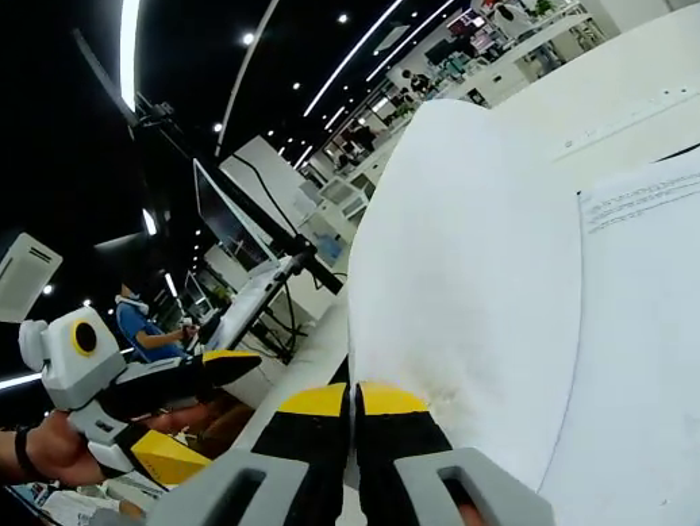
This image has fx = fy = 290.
distance camera to the point at (x=335, y=432): 0.07 m.
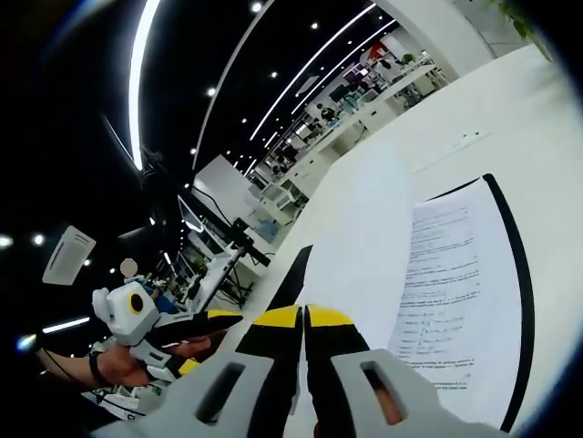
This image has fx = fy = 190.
distance camera to the point at (x=298, y=297): 0.37 m.
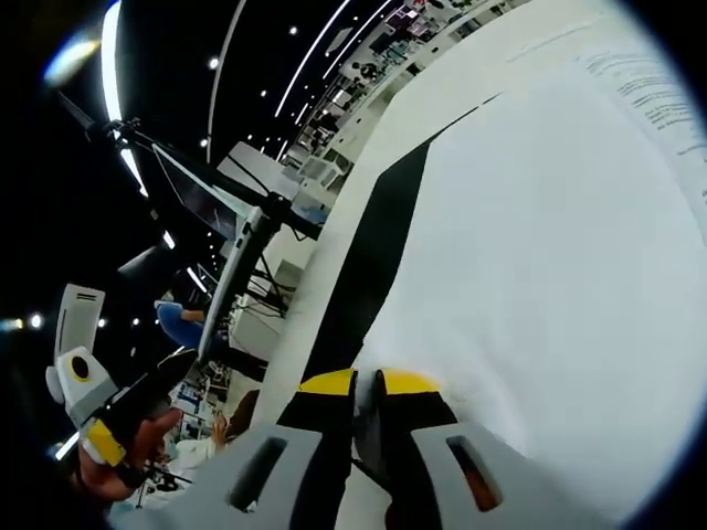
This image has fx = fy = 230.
distance camera to the sheet at (x=552, y=244): 0.07 m.
